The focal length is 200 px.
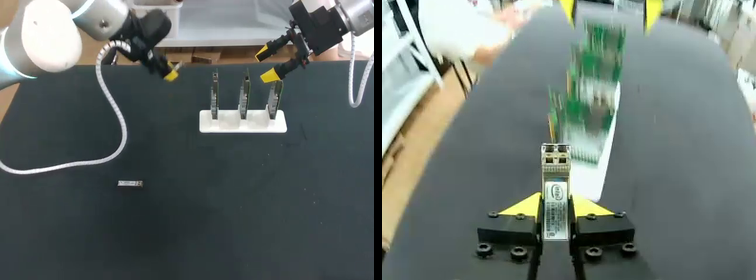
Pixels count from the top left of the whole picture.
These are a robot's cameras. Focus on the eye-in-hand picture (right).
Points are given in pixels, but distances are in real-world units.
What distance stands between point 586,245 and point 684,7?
10.187 ft

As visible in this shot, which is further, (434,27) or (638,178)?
(434,27)

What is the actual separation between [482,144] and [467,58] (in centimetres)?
60.4

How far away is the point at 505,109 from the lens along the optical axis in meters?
0.363

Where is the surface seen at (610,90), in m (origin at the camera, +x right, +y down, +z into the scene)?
(0.055, -0.064, 0.256)

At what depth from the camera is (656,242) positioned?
0.244 metres

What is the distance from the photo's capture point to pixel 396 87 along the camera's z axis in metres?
1.235

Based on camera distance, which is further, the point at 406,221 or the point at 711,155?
the point at 711,155

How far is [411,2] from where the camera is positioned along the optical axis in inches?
37.44

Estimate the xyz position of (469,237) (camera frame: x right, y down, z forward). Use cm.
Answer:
(-14.0, 14.6, 24.1)

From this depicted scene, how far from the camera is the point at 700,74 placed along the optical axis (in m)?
0.428

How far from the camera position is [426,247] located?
0.220m

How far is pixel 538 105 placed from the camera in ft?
1.207

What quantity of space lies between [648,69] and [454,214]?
0.492 m

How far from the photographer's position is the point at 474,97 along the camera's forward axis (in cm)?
37.8

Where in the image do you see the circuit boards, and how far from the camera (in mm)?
[579, 109], 186 mm

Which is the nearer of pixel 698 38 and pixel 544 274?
pixel 544 274

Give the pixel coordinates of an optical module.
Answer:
(556, 192)

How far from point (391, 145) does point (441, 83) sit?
0.696 meters
